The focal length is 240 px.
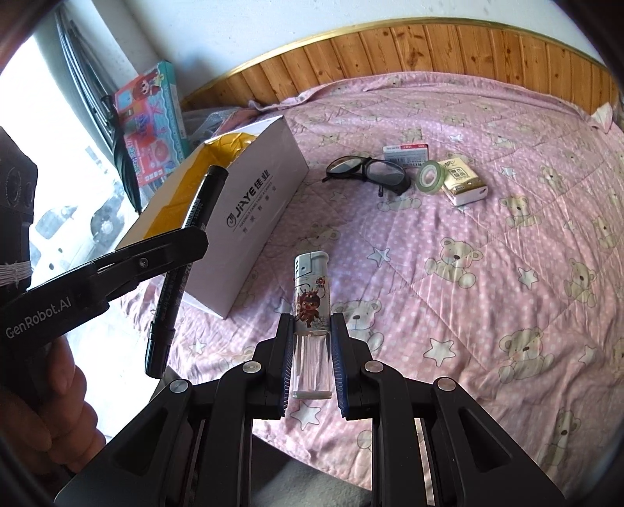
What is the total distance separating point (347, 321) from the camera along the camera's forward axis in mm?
236

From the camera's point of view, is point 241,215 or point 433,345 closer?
point 433,345

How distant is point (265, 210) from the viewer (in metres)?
0.342

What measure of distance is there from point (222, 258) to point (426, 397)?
26.9 cm

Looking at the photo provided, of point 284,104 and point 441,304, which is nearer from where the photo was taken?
point 441,304

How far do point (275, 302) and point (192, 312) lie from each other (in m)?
0.146

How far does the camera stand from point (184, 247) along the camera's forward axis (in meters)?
0.110

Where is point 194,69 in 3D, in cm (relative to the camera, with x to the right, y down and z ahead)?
(-48.1, -79.2, 68.4)

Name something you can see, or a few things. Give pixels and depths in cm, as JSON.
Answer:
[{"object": "upright lighter", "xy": [311, 288], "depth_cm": 12.6}, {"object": "box", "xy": [253, 218], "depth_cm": 32.4}]

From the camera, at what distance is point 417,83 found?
0.489 meters

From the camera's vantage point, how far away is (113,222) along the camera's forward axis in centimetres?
317.1

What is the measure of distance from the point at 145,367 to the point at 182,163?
44.1 centimetres

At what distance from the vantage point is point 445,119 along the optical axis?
1.266 ft

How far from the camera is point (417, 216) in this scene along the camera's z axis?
0.278 m

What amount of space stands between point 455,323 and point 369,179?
239 mm

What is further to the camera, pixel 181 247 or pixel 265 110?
pixel 265 110

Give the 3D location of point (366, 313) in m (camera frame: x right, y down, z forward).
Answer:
(0.058, 0.055, 0.233)

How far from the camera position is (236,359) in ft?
0.788
